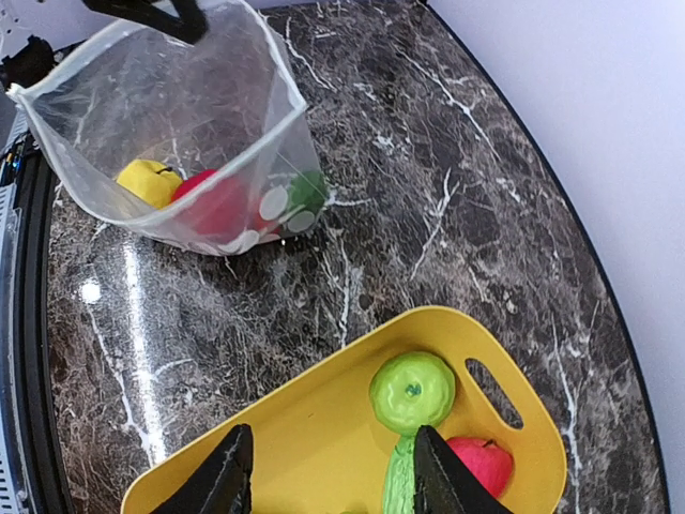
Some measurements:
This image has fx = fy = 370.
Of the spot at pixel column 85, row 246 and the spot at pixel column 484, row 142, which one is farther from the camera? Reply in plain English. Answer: The spot at pixel column 484, row 142 is the more distant one.
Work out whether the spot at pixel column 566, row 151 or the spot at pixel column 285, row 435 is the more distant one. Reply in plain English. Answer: The spot at pixel column 566, row 151 lies farther out.
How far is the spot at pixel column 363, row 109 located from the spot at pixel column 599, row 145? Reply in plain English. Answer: Looks like 0.344 m.
